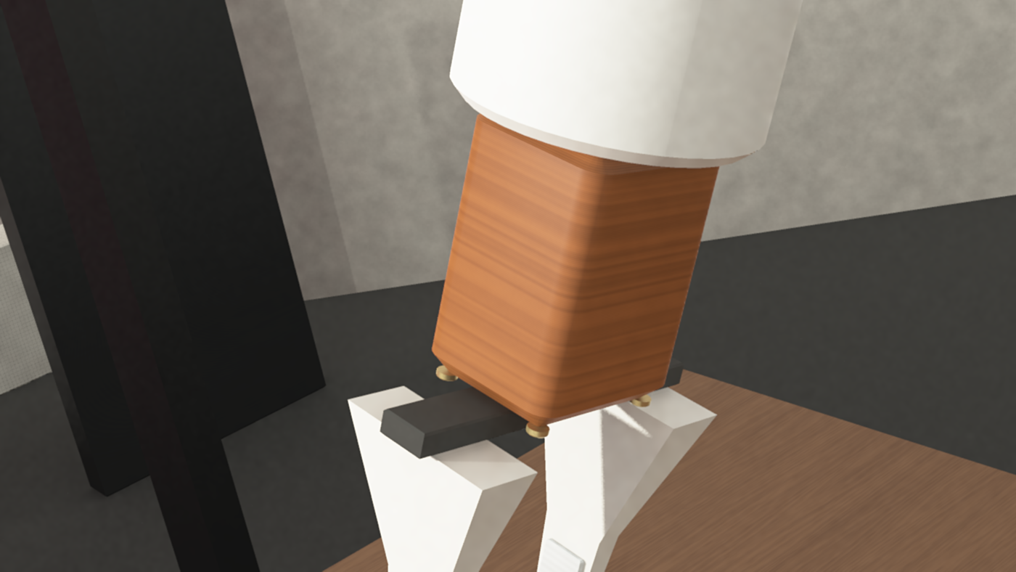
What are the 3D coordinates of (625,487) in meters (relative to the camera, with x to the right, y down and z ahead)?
(0.028, 0.047, 0.379)

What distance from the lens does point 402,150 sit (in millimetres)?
3496

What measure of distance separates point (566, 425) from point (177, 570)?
7.795ft

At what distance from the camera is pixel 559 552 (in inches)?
15.56

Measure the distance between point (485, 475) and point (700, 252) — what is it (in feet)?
10.399

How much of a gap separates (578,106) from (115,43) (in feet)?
8.560

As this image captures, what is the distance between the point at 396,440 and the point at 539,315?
0.129ft

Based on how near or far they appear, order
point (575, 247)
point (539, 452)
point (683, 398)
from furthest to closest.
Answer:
point (539, 452)
point (683, 398)
point (575, 247)

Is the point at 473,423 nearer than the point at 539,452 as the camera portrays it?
Yes

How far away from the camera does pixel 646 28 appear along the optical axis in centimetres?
29.8

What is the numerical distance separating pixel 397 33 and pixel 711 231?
2.634ft

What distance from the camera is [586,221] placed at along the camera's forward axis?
1.047 feet

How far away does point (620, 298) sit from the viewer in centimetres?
33.5

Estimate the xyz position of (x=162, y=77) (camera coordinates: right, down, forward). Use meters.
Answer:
(-0.612, -0.370, 2.858)

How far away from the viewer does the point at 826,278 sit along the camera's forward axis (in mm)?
3224

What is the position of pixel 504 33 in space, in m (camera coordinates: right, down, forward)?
(-0.001, -0.048, 0.309)

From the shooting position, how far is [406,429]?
33.1 cm

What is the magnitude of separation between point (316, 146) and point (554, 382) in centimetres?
322.0

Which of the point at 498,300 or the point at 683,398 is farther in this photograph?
the point at 683,398

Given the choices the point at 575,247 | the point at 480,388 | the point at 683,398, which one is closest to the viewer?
the point at 575,247

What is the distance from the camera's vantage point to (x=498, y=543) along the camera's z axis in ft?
3.193

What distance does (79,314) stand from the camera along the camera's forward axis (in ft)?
9.328
